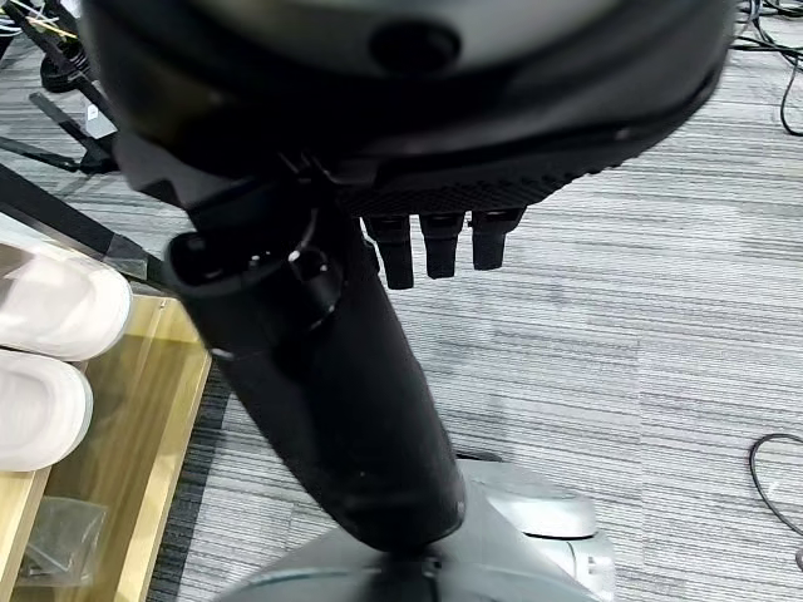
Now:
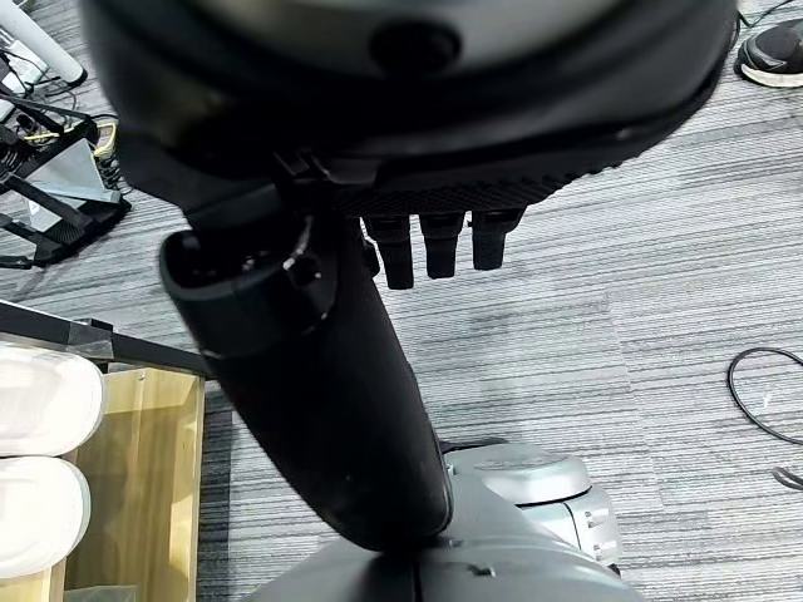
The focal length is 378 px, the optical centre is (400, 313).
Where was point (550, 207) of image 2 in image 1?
[600, 239]
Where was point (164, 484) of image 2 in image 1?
[159, 416]
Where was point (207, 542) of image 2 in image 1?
[184, 482]
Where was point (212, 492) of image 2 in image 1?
[202, 434]
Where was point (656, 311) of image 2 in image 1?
[684, 371]
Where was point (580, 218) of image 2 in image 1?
[629, 259]
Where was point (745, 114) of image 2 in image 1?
out of view
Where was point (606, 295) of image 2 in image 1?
[638, 342]
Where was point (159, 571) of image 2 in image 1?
[134, 499]
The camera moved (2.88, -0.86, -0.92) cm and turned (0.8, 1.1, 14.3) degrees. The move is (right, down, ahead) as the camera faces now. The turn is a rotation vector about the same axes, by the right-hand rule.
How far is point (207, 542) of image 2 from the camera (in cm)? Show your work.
Same point in image 1: (184, 482)
Lens distortion: small
Corrected for the turn = (184, 482) rotated by (-0.8, -1.1, -14.3) degrees = (223, 540)
Disparity in x = 223 - 207 = 16 px
Pixels from centre = 223 - 400 = -177 px
Depth = (focal length * move right - pixels from centre * move ahead) / disparity = (378 * 2.88 - (-177) * (-0.92)) / 16 = (1088.64 - 162.84) / 16 = 925.8 / 16 = 57.9 cm
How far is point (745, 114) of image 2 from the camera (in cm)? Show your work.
Same point in image 1: out of view, so can't triangulate
Depth by eye ≈ 62.9 cm
